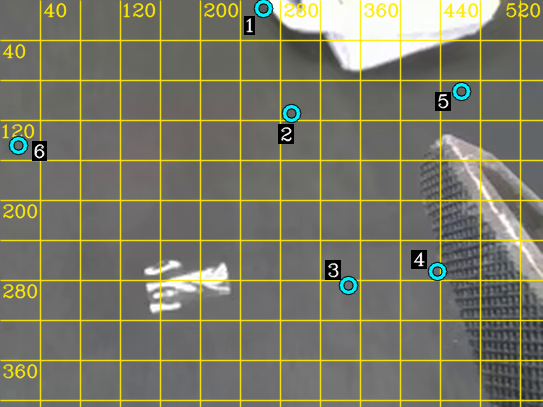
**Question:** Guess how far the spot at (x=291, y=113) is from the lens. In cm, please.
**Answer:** The depth is 52.8 centimeters.

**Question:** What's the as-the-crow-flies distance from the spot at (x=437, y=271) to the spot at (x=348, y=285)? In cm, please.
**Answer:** ~7.1 centimeters

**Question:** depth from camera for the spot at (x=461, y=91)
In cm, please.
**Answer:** Roughly 58.5 centimeters.

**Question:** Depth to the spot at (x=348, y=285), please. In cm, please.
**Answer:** Estimated at 48.9 centimeters.

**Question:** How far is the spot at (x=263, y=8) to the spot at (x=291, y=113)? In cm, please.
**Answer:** ~10.1 centimeters

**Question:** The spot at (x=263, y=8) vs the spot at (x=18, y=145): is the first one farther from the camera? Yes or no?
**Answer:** Yes

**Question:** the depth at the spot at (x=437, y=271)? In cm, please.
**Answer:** Roughly 51.5 centimeters.

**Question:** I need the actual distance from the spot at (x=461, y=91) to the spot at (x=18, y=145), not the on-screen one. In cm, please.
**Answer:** The distance is about 36.9 centimeters.

